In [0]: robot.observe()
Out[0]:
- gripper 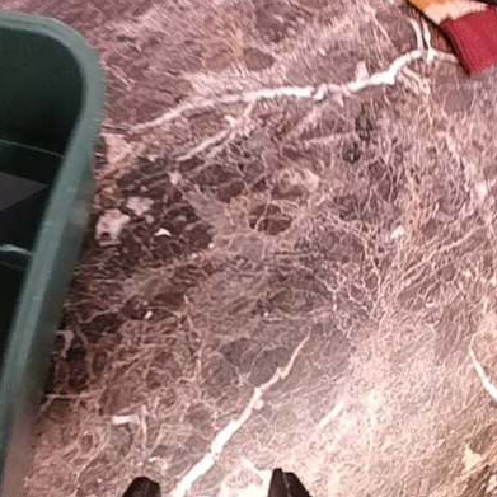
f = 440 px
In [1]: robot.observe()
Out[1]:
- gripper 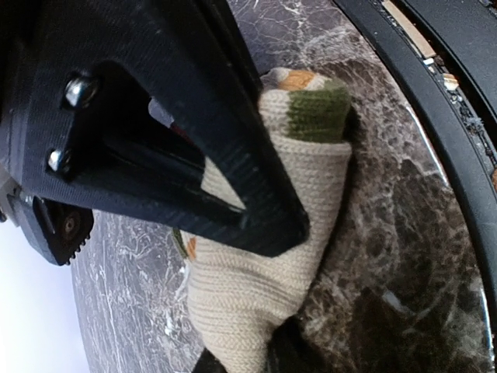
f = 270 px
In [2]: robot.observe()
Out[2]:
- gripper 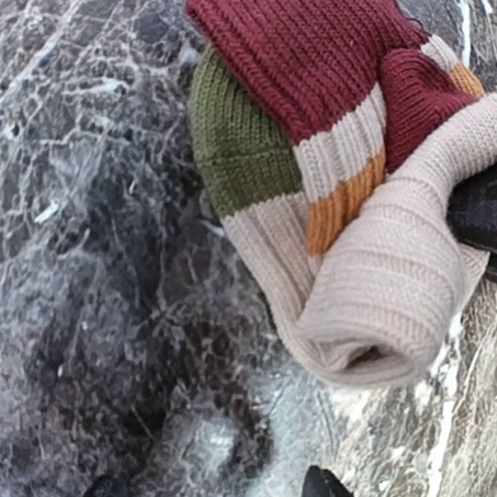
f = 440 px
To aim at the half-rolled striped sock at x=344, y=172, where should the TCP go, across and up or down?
Right: 1.0 inches and up: 2.7 inches
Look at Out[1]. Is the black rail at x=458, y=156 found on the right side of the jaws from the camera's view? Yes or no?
Yes
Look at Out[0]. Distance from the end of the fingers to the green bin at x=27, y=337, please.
2.2 inches
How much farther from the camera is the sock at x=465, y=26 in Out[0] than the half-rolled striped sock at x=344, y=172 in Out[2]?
5.4 inches
